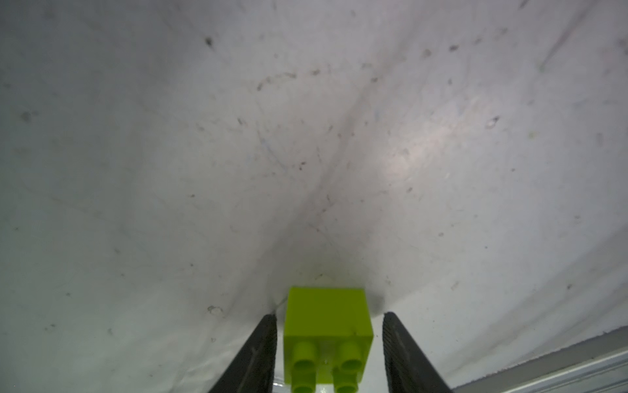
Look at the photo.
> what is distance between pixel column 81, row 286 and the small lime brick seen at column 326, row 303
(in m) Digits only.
0.089
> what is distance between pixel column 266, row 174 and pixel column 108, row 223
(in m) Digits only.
0.052
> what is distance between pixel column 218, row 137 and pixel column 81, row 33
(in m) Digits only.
0.031
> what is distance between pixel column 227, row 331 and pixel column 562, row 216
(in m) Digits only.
0.138
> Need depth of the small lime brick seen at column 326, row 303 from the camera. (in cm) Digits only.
8.2
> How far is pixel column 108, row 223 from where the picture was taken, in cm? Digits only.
6.8
